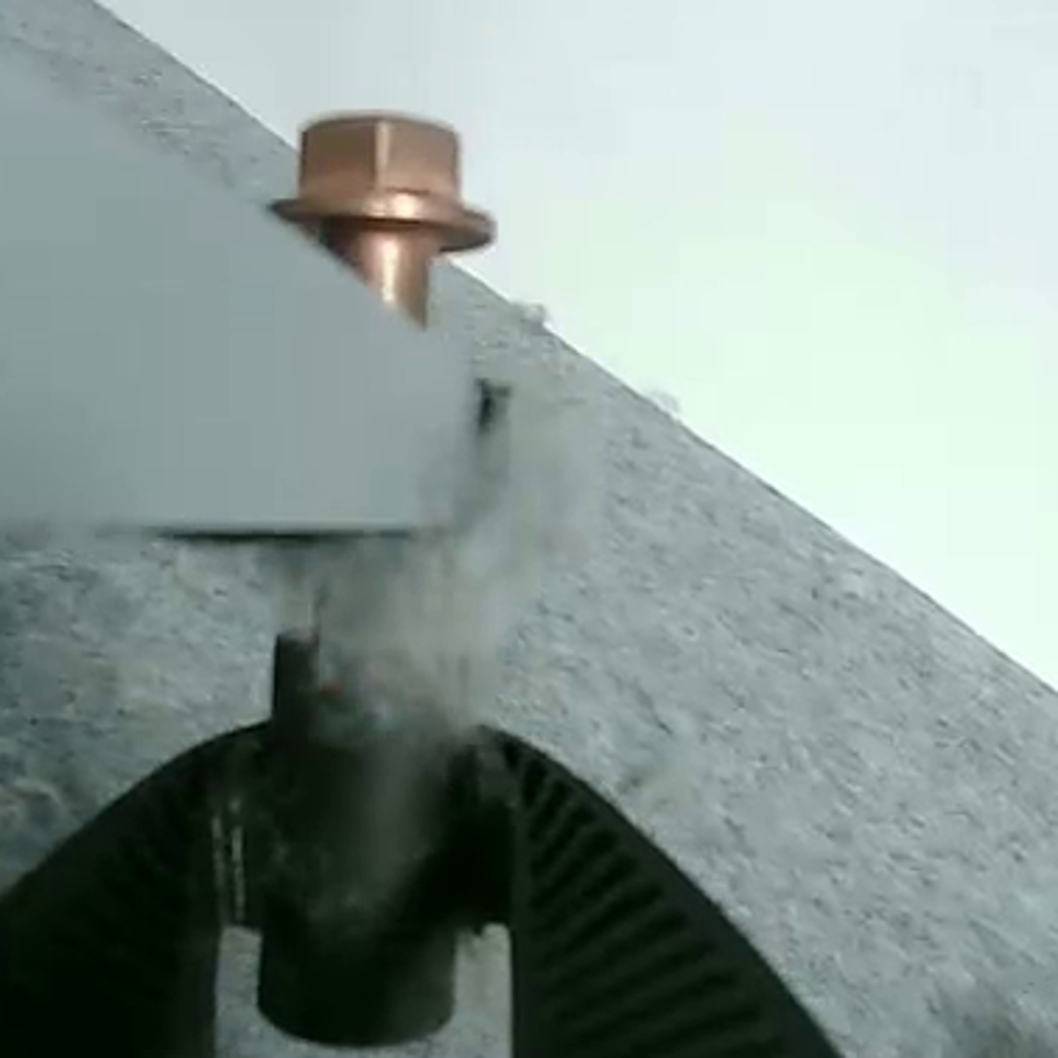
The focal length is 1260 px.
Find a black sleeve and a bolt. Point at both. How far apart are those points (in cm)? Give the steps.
Black sleeve: pixel (356, 891), depth ≈ 10.8 cm
Bolt: pixel (387, 177), depth ≈ 10.5 cm
Offset across the image ≈ 6.0 cm
Depth offset = 10.8 − 10.5 = 0.3 cm
Distance = √(offset across the image² + depth offset²) = √(6.0² + 0.3²) = 6.0 cm
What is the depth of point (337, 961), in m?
0.11
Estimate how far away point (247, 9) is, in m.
0.53
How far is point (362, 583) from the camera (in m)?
0.11
